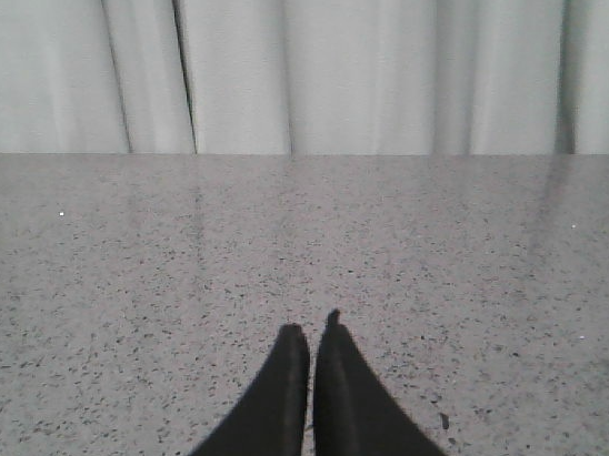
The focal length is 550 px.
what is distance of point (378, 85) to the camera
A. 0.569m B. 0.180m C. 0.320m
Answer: A.
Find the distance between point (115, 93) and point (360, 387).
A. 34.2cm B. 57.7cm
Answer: B.
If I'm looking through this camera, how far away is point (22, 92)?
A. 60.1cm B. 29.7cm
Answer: A.
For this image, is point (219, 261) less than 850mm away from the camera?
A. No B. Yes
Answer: B.
